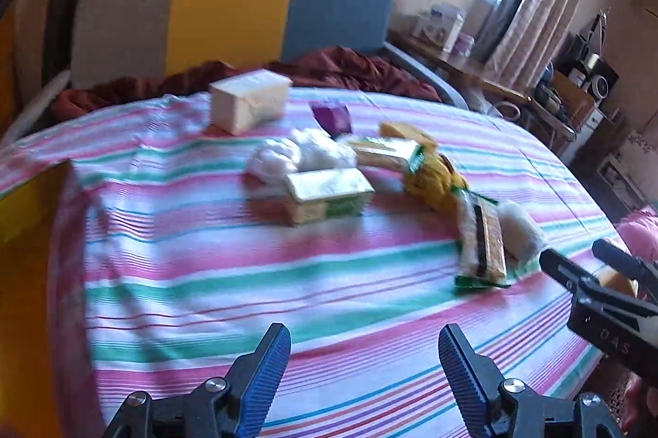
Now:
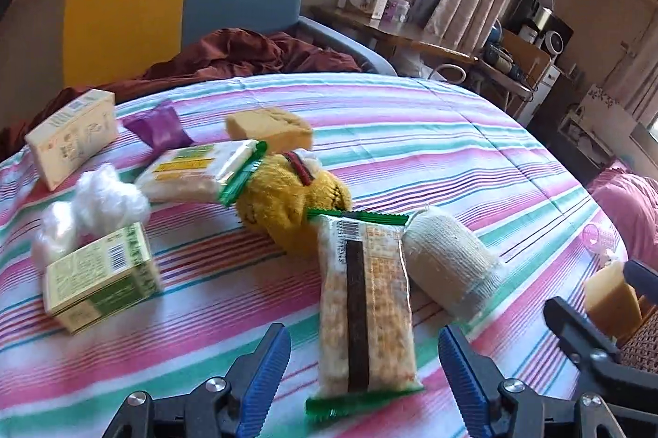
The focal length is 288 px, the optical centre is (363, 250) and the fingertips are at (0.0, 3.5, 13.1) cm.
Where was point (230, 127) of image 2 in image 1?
[383, 129]
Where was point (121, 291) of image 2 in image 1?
[346, 204]
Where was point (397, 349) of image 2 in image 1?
[498, 259]
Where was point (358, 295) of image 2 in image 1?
[480, 230]
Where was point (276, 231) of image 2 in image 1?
[435, 194]
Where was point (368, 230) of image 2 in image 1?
[482, 202]
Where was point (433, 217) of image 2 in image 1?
[512, 204]
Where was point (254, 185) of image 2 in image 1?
[426, 167]
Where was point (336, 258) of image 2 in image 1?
[470, 210]
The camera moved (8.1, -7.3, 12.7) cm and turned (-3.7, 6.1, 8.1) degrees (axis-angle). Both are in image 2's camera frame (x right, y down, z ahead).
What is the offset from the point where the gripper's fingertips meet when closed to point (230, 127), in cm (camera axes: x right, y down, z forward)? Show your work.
Match in image 1: (383, 129)
Lens distortion: too large to triangulate
Depth by eye ≈ 21.1 cm
Right of the camera ≈ -11.4 cm
Down from the camera ≈ -10.6 cm
From the fingertips = (right, down, depth) - fingertips = (-11.4, -10.6, 21.1) - (0.0, 3.5, 13.1) = (-11.4, -14.1, 8.0) cm
Would closing now pinch that exact spot? no
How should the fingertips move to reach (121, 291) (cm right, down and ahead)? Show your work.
Match in image 1: (346, 204)
Lens distortion: too large to triangulate
Depth by eye ≈ 11.1 cm
Right of the camera ≈ -12.8 cm
Down from the camera ≈ 2.1 cm
From the fingertips = (right, down, depth) - fingertips = (-12.8, 2.1, 11.1) - (0.0, 3.5, 13.1) = (-12.8, -1.4, -2.0) cm
Would closing now pinch that exact spot? no
